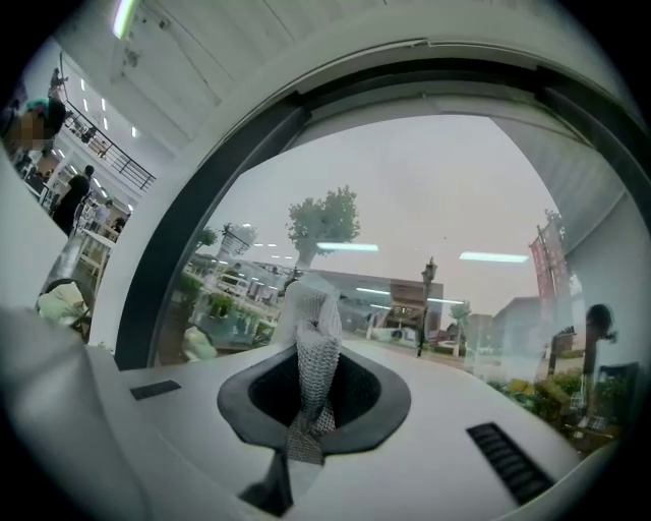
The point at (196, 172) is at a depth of 15.9 in.
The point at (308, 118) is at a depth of 35.8 in.
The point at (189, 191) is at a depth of 15.6 in.
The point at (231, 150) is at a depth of 19.6 in.
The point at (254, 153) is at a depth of 23.3 in.
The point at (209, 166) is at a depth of 17.2 in.
